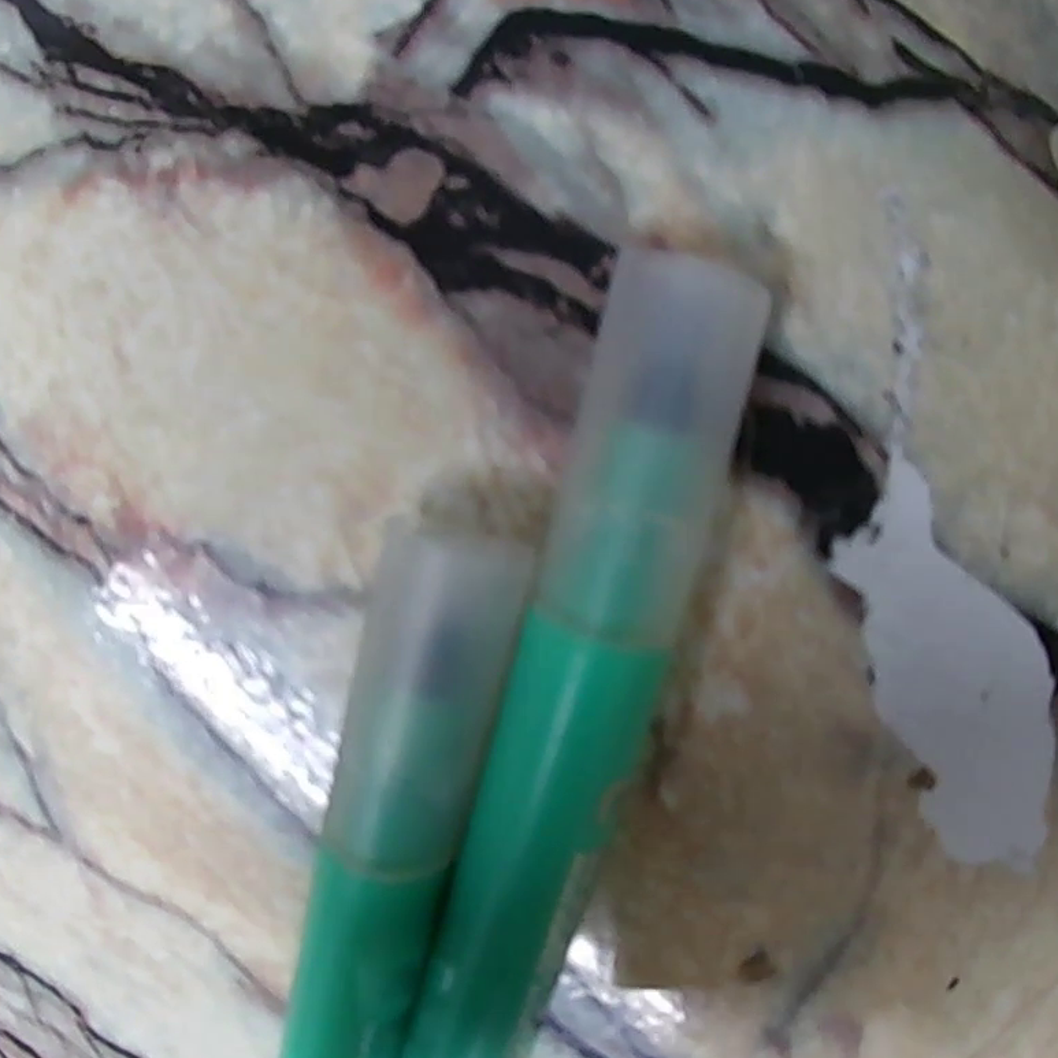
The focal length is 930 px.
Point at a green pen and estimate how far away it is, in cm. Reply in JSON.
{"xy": [686, 322], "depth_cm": 8.2}
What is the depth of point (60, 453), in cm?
10.3
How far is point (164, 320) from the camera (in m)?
0.098
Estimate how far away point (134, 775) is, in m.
0.110
